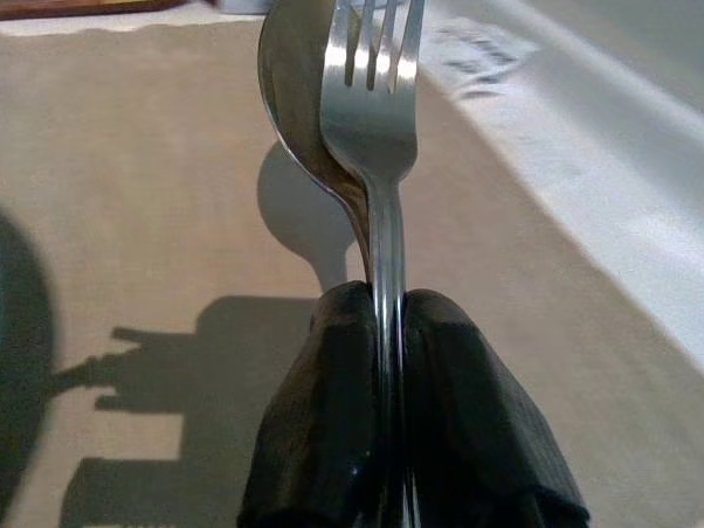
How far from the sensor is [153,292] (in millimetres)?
161

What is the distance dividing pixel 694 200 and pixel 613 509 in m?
0.144

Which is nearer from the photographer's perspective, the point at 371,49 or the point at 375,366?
the point at 375,366

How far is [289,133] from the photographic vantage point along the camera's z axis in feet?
0.395

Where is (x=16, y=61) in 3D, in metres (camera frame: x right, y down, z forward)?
(-0.178, -0.108, 0.252)

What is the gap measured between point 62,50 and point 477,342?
0.291 meters

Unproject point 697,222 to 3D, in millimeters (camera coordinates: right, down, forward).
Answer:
(148, -18, 204)

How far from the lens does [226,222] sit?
0.185 m

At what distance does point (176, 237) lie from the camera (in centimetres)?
17.8

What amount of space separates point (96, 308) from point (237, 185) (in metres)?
0.075

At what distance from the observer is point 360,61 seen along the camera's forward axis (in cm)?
12.5

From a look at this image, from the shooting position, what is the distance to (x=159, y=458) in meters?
0.127

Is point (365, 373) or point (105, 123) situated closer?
point (365, 373)

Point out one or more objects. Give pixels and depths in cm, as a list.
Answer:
- fork (377, 111): 12.2 cm

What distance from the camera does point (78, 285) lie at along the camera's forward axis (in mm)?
161

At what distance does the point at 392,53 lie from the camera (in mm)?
127

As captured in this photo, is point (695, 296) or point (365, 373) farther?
point (695, 296)

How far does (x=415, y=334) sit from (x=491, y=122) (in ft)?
0.653
